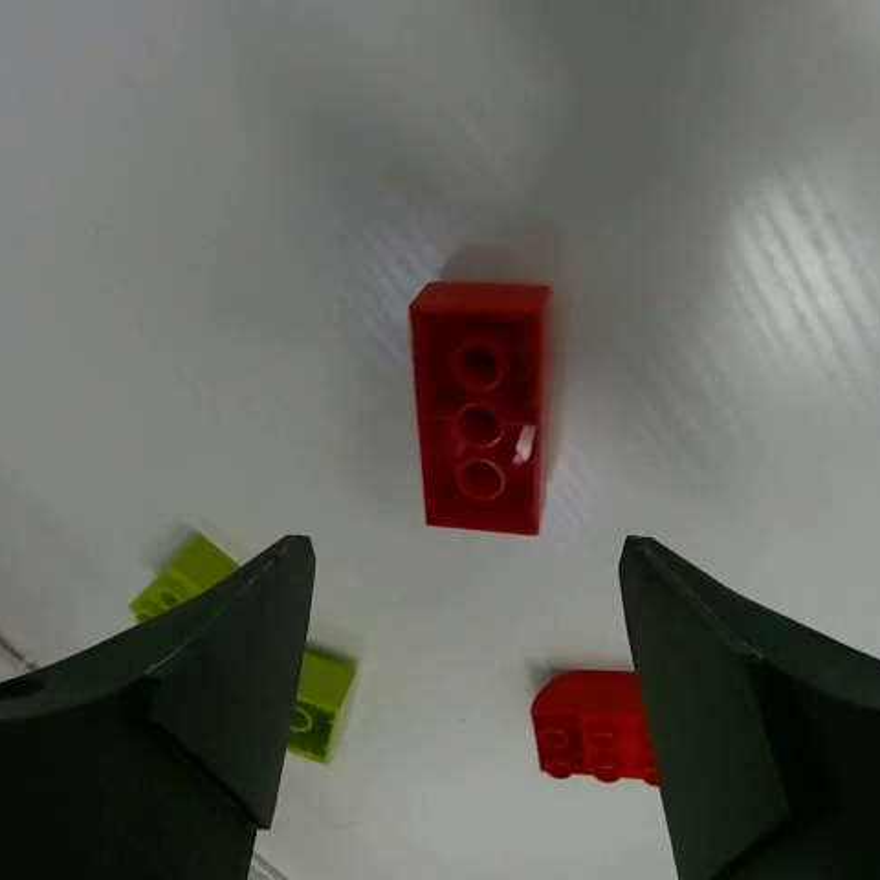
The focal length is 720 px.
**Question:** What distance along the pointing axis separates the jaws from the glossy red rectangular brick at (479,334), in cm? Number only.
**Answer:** 4.9

